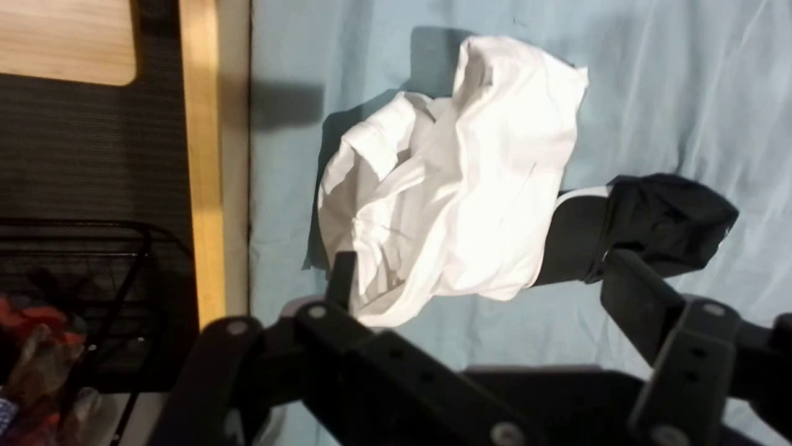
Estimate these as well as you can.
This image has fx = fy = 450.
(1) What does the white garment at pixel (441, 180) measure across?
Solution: 208 millimeters
